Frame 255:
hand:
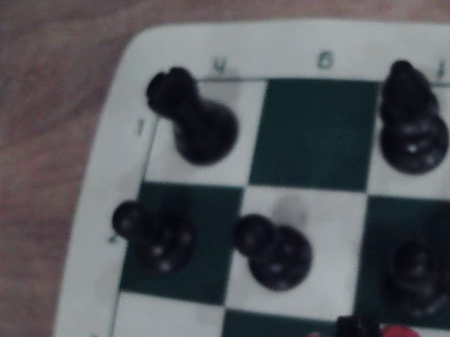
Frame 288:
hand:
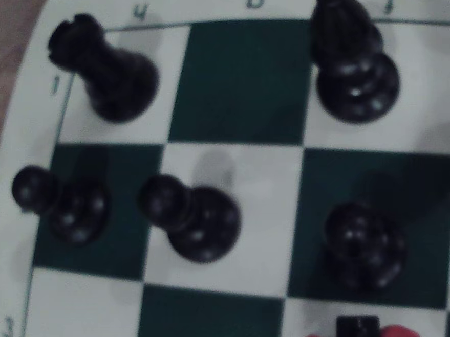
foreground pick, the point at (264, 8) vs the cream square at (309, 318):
The cream square at (309, 318)
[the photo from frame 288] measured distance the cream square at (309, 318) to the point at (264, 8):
9 cm
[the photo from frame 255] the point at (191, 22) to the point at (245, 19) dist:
2 cm
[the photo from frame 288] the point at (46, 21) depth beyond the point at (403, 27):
4 cm
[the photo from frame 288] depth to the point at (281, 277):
15 cm
